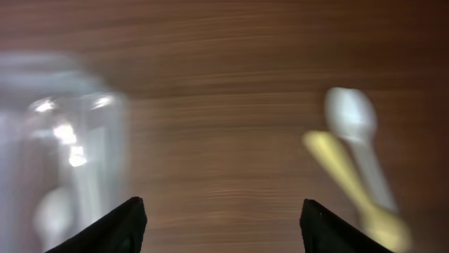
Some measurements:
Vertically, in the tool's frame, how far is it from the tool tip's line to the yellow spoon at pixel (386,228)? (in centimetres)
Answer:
down by 13.3 cm
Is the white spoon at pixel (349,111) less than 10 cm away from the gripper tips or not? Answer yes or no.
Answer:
no
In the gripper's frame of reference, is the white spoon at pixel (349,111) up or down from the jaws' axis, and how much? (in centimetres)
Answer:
down by 2.1 cm
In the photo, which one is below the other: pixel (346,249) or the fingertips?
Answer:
pixel (346,249)
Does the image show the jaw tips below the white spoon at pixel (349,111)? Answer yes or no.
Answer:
yes
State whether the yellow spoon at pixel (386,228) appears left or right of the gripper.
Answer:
right
